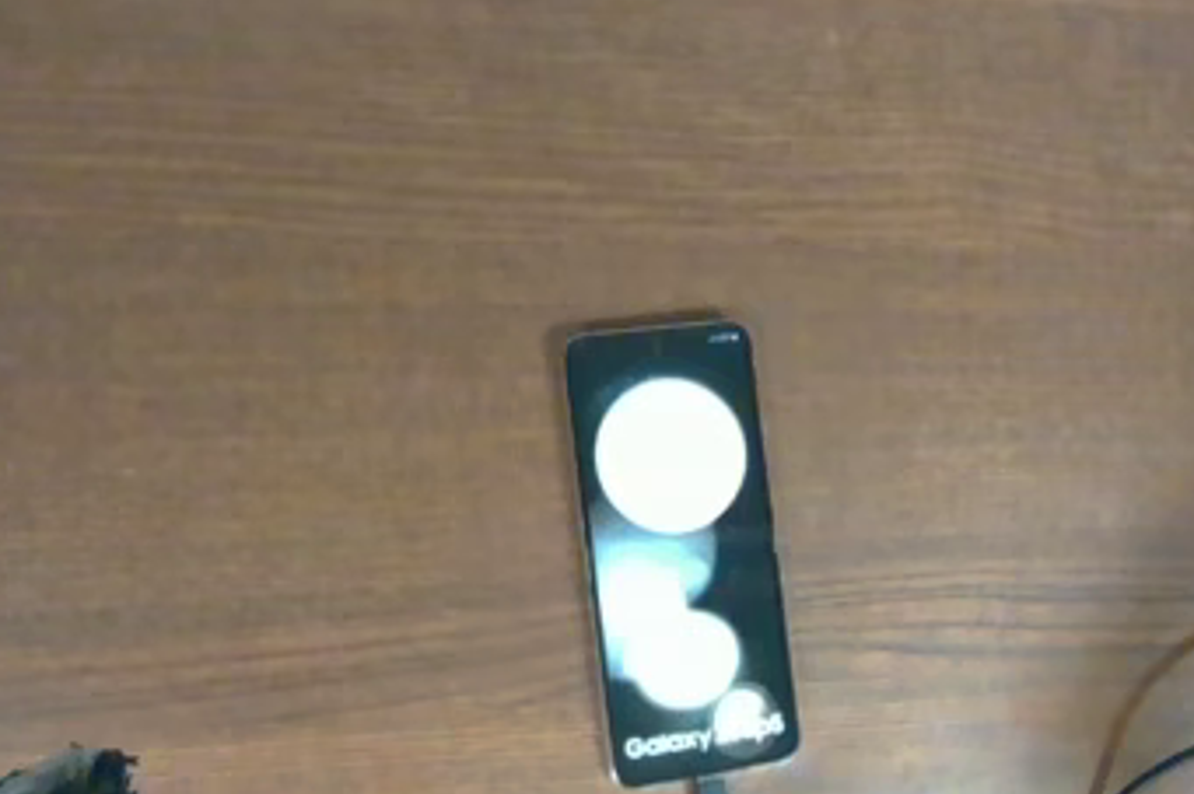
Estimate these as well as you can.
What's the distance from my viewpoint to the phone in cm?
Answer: 42.0
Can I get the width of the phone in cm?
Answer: 6.9
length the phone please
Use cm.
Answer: 16.5
